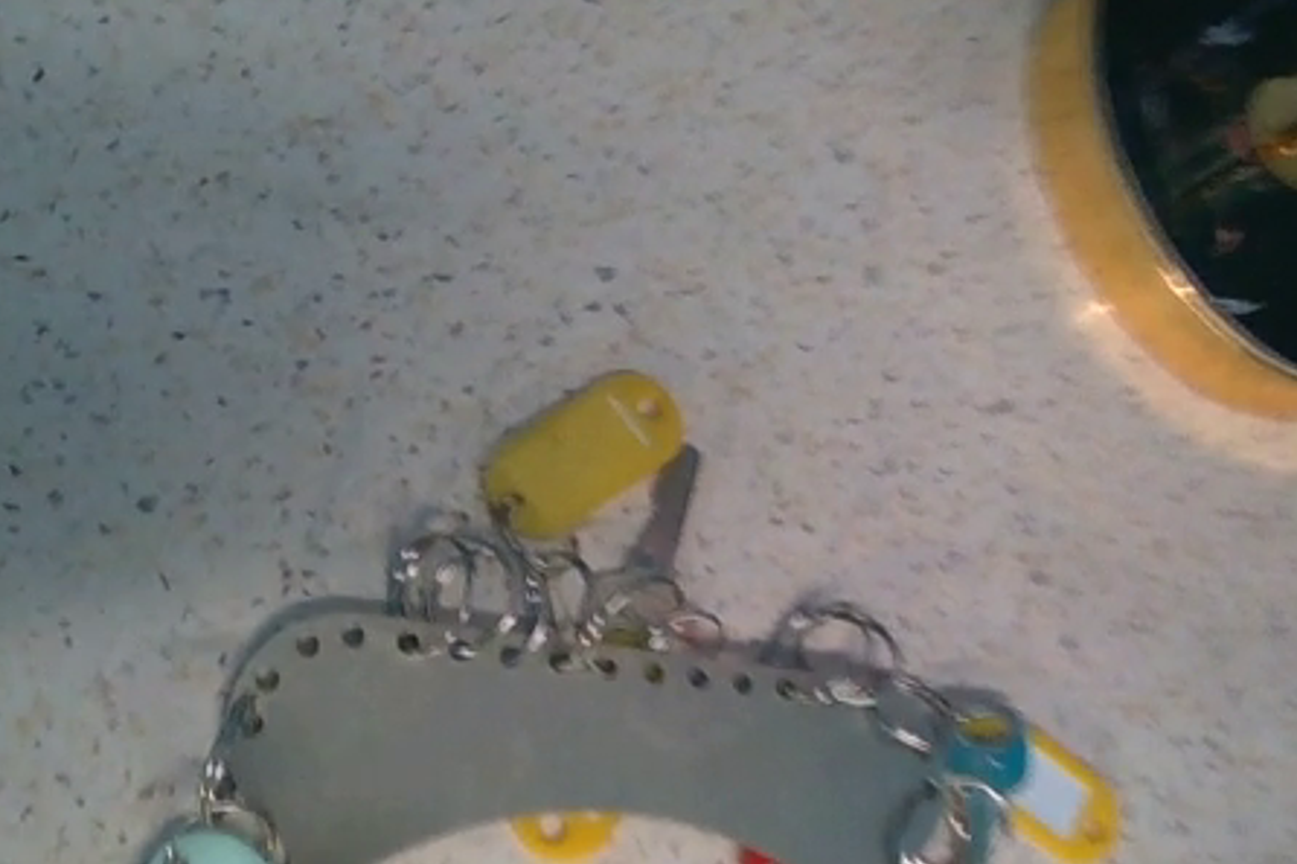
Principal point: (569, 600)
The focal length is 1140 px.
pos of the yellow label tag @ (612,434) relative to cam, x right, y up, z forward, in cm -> (0.9, 3.5, 23.9)
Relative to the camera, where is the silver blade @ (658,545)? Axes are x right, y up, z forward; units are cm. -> (1.9, 1.2, 24.2)
